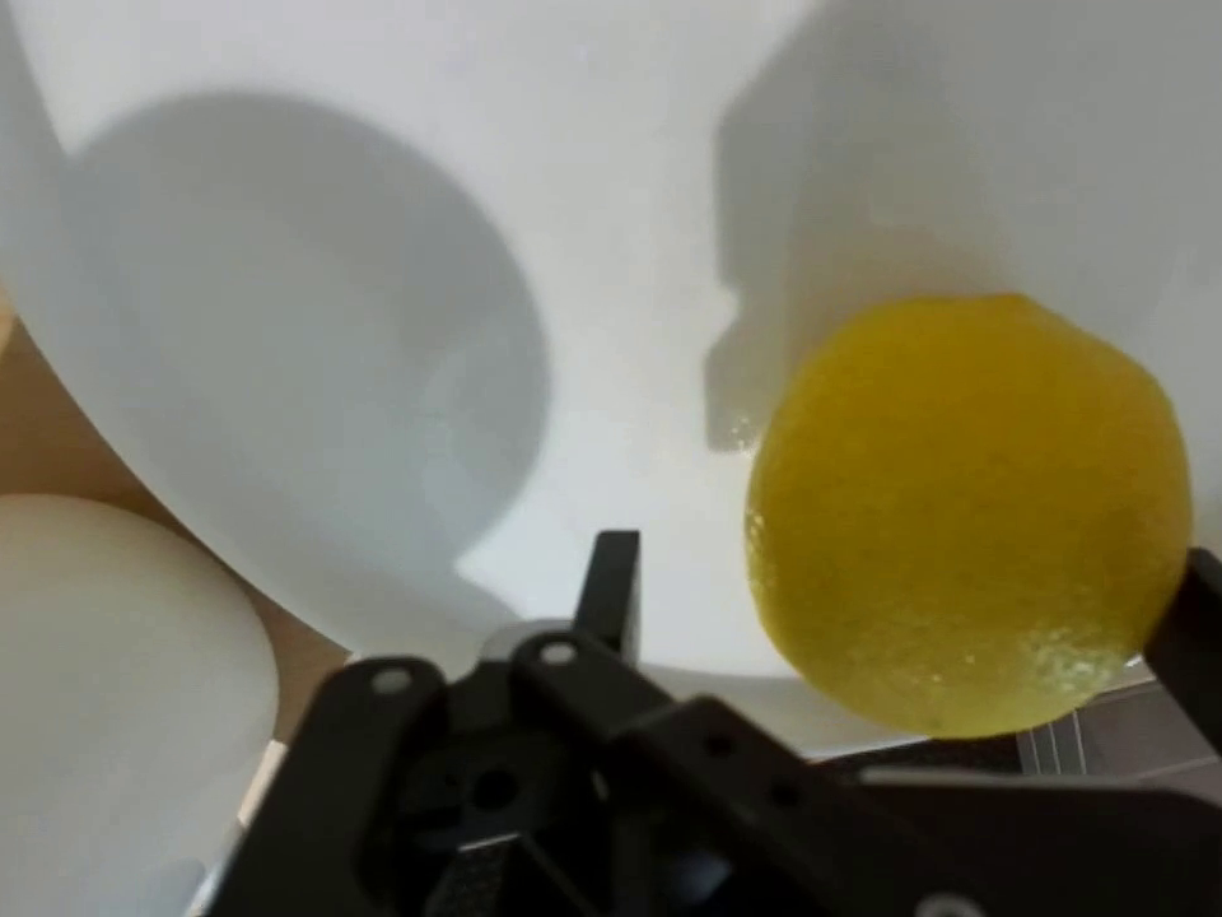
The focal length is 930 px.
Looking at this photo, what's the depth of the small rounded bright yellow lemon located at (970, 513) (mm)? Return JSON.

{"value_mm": 141}

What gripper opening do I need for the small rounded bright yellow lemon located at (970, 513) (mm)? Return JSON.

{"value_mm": 68}

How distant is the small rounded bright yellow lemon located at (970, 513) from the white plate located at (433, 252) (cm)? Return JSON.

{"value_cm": 10.2}

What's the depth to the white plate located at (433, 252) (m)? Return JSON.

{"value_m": 0.164}

